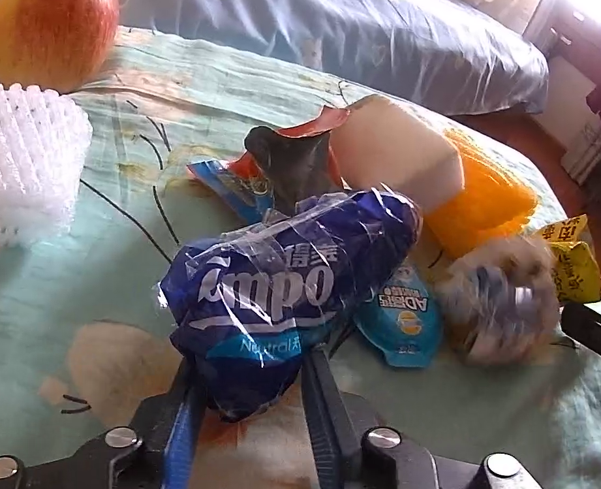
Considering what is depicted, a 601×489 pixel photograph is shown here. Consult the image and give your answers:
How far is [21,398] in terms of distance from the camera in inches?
3.93

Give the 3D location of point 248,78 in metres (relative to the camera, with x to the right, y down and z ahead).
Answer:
(-0.036, -0.124, 0.281)

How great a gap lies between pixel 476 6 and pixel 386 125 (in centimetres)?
190.4

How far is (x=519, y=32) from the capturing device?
1.455m

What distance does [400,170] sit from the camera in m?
0.178

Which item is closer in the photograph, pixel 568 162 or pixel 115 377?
pixel 115 377

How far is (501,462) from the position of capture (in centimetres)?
6.9

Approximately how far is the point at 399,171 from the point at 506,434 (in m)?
0.128

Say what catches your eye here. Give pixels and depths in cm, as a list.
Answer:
- blue wrapper (288, 303): 11.0 cm

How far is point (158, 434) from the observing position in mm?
75

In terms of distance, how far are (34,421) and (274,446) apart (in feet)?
0.258

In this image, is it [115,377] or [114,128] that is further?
[114,128]

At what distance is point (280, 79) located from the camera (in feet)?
0.965

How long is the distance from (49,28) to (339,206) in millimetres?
182

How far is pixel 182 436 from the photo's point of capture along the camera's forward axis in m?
0.080

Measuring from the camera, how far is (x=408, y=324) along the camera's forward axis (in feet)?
0.508

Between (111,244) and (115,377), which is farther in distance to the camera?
(111,244)

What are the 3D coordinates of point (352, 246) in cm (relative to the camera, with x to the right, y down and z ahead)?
(1.6, 0.1, 12.5)
